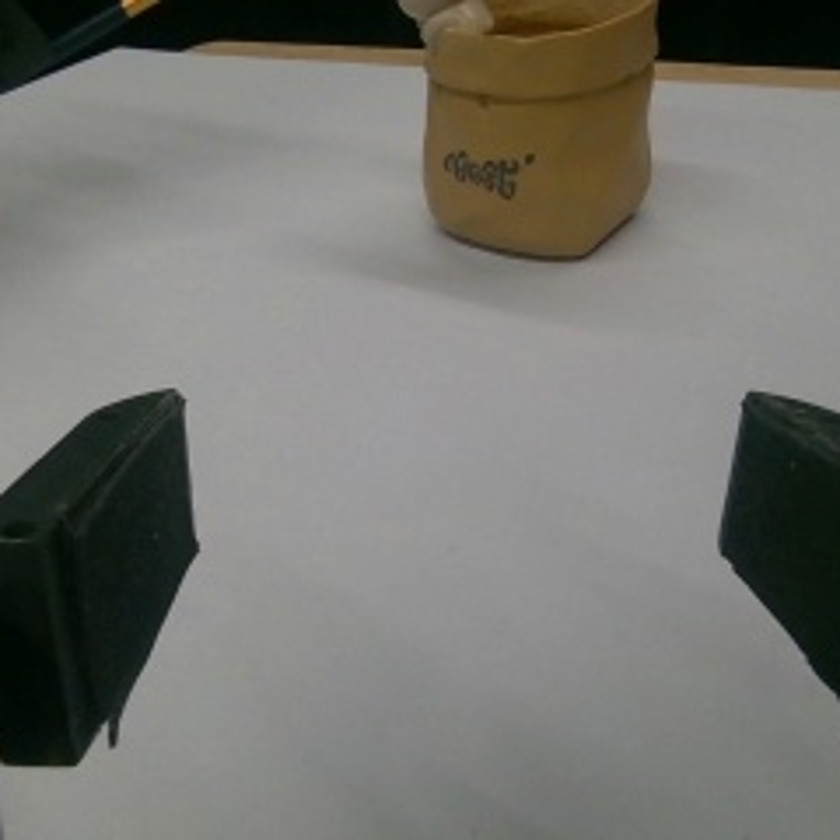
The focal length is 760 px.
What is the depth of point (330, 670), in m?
0.162
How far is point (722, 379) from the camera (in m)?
0.214
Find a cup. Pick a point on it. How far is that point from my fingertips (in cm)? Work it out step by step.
Where the fingertips would meet: at (457, 478), depth ~ 11.2 cm
Cup: at (540, 124), depth ~ 24.3 cm
Ahead = object depth - fingertip depth = 24.3 - 11.2 = 13.1 cm
Right of the fingertips ~ 3.7 cm
Down from the fingertips ~ -10.4 cm
Total distance = sqrt(ahead**2 + right**2 + down**2) = sqrt(13.1**2 + 3.7**2 + (-10.4)**2) = 17.1 cm
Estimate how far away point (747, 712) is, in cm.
14.2
